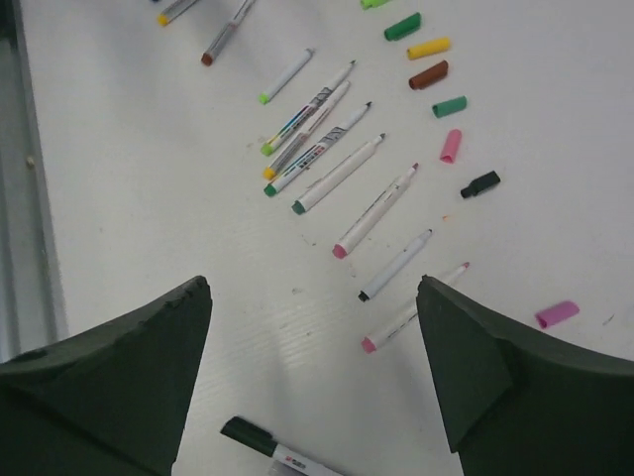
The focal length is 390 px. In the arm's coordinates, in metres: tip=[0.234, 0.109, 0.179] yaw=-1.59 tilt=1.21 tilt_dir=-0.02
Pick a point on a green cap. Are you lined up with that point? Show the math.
Green cap: pixel (406, 27)
Going straight down, the gripper lands at: (316, 330)
Gap right in the image ~ 0.091 m
Gap up in the image ~ 0.302 m
Image right, in the arm's axes = (cos(yaw), sin(yaw)) = (cos(-1.59), sin(-1.59)) = (-0.019, -1.000)
Image up, in the arm's axes = (-sin(yaw), cos(yaw)) = (1.000, -0.019)
Move = gap right * image right + gap up * image up = 0.091 * (-0.019, -1.000) + 0.302 * (1.000, -0.019) = (0.300, -0.097) m
New position = tip + move = (0.234, 0.109) + (0.300, -0.097) = (0.534, 0.012) m
Length of the move = sqrt(0.300**2 + (-0.097)**2) = 0.315 m
Lined up (within 0.02 m)? 0.315 >= 0.02, so no
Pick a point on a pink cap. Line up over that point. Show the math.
Pink cap: pixel (452, 144)
Going straight down, the gripper lands at: (316, 330)
Gap right in the image ~ 0.122 m
Gap up in the image ~ 0.163 m
Image right, in the arm's axes = (cos(yaw), sin(yaw)) = (cos(-1.59), sin(-1.59)) = (-0.019, -1.000)
Image up, in the arm's axes = (-sin(yaw), cos(yaw)) = (1.000, -0.019)
Move = gap right * image right + gap up * image up = 0.122 * (-0.019, -1.000) + 0.163 * (1.000, -0.019) = (0.161, -0.125) m
New position = tip + move = (0.234, 0.109) + (0.161, -0.125) = (0.395, -0.016) m
Length of the move = sqrt(0.161**2 + (-0.125)**2) = 0.204 m
Lined up already (within 0.02 m)? 0.204 >= 0.02, so no
